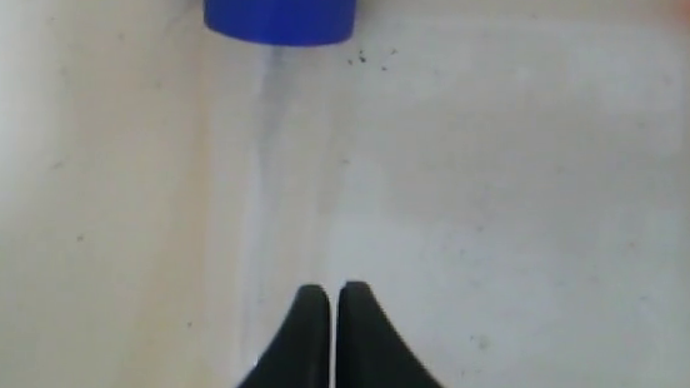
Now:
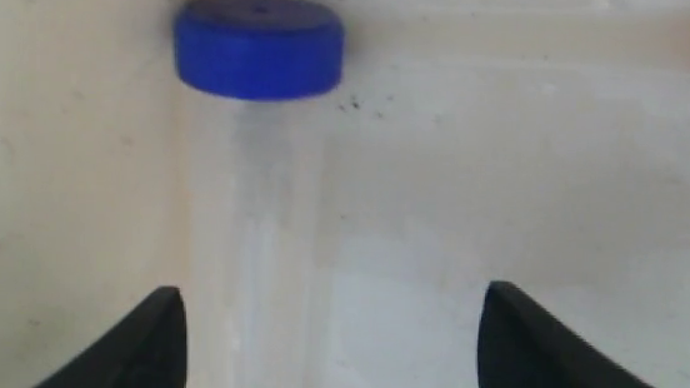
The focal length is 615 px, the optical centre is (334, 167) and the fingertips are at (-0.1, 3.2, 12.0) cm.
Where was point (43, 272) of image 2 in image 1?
[89, 195]
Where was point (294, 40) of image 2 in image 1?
out of view
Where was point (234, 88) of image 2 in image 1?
[259, 32]
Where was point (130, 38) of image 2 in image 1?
out of view
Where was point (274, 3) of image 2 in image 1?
out of view
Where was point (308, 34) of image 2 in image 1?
out of view
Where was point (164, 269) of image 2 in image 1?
[185, 210]
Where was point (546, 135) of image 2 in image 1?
[531, 87]
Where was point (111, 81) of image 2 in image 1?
[151, 26]
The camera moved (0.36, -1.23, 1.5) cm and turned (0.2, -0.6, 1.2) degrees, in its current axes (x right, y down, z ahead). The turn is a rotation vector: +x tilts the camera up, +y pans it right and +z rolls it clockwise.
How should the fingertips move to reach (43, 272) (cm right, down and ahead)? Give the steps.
Same point in image 1: (89, 195)
Lens distortion: small
Corrected for the turn = (89, 195) rotated by (-0.2, 0.6, -1.2) degrees = (97, 202)
Parallax in y = 202 - 272 = -70 px
Pixels from centre = 202 - 167 = 35 px
Depth = (focal length × move down - pixels from centre × move ahead) / parallax = (615 × (-1.23) - 35 × 1.5) / (-70) = (-756.45 - 52.5) / (-70) = -808.95 / (-70) = 11.6 cm
Right of the camera = (x - centre x) × depth / focal length = (43 - 334) × 11.6 / 615 = -5.5 cm
Down from the camera = (y - centre y) × depth / focal length = (272 - 167) × 11.6 / 615 = 2.0 cm
From the fingertips = (right, down, depth) - fingertips = (-5.5, 2.0, 11.6) - (-0.1, 3.2, 12.0) = (-5.4, -1.2, -0.4) cm
If I closed now, would that point be between the fingertips? no
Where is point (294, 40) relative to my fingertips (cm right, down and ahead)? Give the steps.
Same point in image 1: out of view, so can't triangulate
Depth by eye ≈ 11.2 cm
Right of the camera = (x - centre x) × depth / focal length = (294 - 334) × 11.2 / 615 = -0.7 cm
Down from the camera = (y - centre y) × depth / focal length = (40 - 167) × 11.2 / 615 = -2.3 cm
From the fingertips = (right, down, depth) - fingertips = (-0.7, -2.3, 11.2) - (-0.1, 3.2, 12.0) = (-0.6, -5.5, -0.8) cm
If I closed now, would that point be between the fingertips? no
